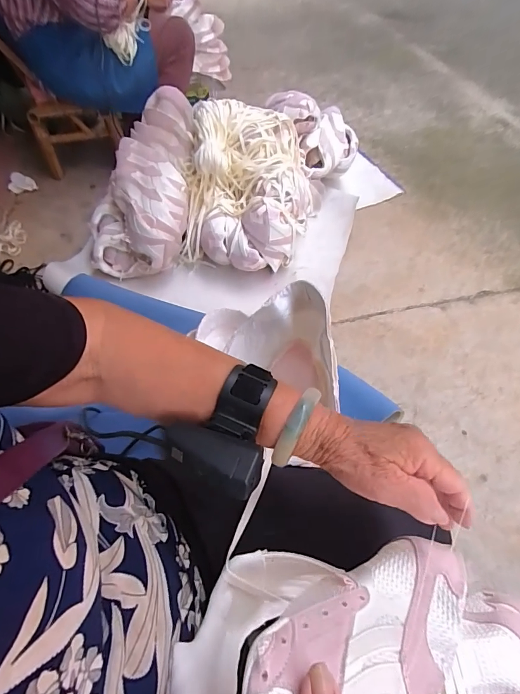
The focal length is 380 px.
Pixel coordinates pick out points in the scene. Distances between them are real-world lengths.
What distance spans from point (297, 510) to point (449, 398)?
25.24 inches

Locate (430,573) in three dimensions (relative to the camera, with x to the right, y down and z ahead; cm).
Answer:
(12.0, 15.9, 26.9)

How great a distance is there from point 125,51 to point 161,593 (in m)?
1.356

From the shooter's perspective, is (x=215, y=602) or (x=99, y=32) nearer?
(x=215, y=602)

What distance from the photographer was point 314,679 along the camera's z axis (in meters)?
0.198

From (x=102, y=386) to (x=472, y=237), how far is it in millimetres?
1271

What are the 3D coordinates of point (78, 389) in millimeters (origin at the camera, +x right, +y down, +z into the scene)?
(-137, 32, 291)

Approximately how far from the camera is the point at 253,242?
1.000 metres

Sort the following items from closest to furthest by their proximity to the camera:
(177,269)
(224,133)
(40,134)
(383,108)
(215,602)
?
(215,602) → (224,133) → (177,269) → (40,134) → (383,108)

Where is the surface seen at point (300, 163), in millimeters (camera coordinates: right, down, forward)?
(126, -568, 1184)

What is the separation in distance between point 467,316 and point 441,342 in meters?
0.127

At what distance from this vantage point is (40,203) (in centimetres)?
130.7

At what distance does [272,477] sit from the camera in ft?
1.285

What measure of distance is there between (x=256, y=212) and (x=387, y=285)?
16.78 inches

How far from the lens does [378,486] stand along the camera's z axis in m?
0.254

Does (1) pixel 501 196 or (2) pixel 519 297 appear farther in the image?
(1) pixel 501 196

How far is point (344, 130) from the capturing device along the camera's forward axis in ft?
3.872

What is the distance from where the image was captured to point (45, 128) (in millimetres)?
1260

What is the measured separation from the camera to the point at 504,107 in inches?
65.28

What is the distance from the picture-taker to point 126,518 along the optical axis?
0.979 feet

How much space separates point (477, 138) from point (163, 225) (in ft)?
4.455

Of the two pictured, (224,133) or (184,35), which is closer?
(224,133)

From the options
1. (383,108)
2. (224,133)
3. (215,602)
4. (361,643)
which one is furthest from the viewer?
(383,108)
